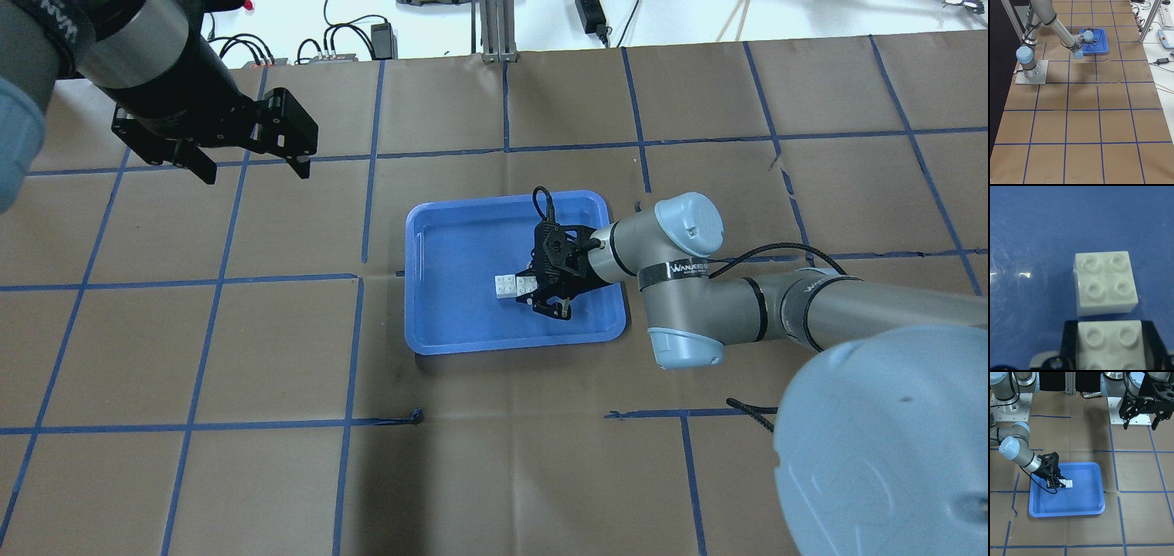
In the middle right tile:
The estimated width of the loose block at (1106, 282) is 0.033 meters.
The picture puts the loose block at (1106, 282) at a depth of 0.161 meters.
